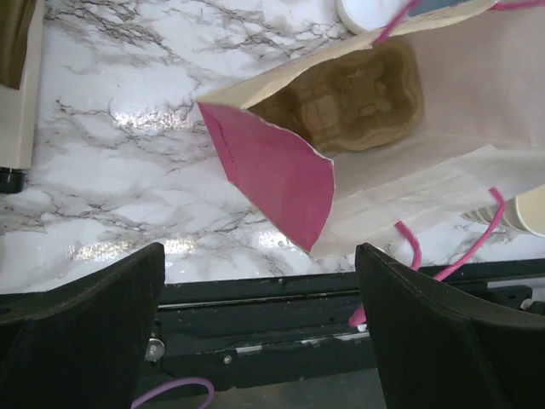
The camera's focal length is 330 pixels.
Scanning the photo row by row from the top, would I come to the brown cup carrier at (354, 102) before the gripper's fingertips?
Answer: yes
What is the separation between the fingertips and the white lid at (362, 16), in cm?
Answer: 39.2
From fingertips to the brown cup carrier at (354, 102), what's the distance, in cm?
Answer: 29.5
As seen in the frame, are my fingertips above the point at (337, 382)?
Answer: yes
